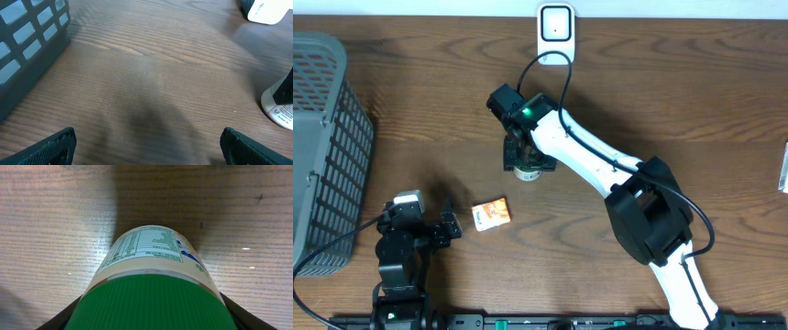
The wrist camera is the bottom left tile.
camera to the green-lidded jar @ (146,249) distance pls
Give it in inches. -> ~2.9 inches.
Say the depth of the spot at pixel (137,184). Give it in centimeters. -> ~9.8 centimeters.
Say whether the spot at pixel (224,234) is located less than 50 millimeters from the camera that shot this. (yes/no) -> No.
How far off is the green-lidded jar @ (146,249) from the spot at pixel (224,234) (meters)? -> ~0.066 meters.
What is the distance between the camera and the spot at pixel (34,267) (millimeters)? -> ~135 millimeters.
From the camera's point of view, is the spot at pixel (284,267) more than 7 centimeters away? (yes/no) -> Yes.
